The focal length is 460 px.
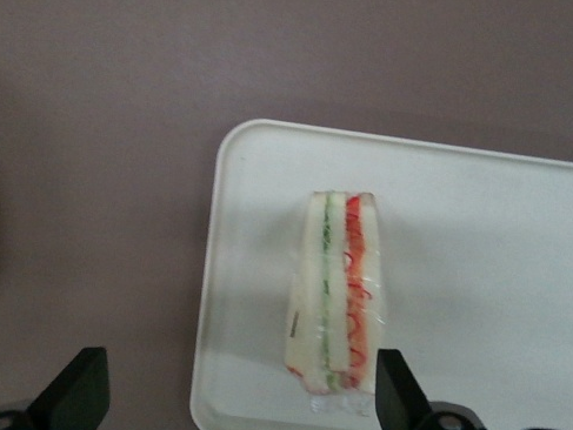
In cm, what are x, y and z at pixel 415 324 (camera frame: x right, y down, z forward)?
(10.4, 8.9, 37.0)

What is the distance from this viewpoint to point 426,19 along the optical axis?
332mm

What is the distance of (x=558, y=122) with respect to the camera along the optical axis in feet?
1.13

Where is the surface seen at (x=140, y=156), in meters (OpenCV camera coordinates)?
(-0.112, -0.045, 0.348)

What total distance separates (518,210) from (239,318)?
23.5cm

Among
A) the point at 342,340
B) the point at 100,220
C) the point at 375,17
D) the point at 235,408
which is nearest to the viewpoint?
the point at 342,340

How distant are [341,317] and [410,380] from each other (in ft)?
0.57

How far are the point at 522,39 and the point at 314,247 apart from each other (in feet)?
0.71

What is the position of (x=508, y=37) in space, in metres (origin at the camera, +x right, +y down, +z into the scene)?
(0.164, -0.131, 0.335)

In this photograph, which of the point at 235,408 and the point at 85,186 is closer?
the point at 85,186

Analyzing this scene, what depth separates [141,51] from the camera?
0.34m

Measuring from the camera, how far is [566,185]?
35.2 centimetres

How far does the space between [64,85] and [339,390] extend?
29.6cm

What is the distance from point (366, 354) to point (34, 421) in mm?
217

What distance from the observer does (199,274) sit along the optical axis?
1.194 feet

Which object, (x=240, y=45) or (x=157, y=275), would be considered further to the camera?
(x=157, y=275)

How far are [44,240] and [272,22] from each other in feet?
0.80

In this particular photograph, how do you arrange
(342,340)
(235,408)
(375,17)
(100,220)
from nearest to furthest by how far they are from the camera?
(342,340) < (375,17) < (100,220) < (235,408)

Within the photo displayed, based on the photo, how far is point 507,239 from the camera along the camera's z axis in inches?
14.12

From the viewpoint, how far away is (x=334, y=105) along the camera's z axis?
34.2 cm

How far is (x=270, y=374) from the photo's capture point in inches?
14.81

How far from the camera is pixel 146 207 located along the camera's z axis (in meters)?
0.35

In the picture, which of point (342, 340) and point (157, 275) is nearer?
point (342, 340)
